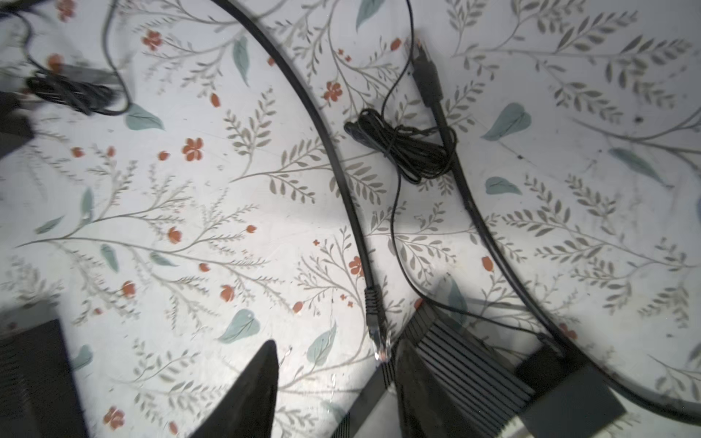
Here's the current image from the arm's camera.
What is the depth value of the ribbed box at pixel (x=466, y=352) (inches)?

5.4 in

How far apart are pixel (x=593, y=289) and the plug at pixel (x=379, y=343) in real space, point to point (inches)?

5.6 in

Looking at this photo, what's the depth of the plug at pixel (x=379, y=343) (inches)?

6.1 in

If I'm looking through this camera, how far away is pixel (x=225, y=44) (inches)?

6.9 in

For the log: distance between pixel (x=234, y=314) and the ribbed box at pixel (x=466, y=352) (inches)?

6.0 in

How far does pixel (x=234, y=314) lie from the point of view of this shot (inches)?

7.0 in

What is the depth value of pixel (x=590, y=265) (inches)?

6.2 in

